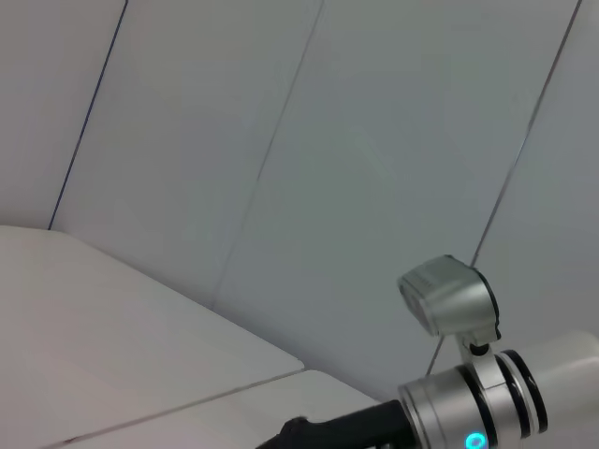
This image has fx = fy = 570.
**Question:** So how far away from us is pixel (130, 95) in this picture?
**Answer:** About 108.5 centimeters

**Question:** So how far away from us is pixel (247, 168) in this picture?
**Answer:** About 98.0 centimeters

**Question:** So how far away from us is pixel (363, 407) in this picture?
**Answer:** About 80.3 centimeters

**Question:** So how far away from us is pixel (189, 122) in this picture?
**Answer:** About 103.1 centimeters

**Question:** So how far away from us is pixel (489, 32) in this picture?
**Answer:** About 83.1 centimeters

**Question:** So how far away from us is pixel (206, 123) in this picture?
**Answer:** About 101.7 centimeters

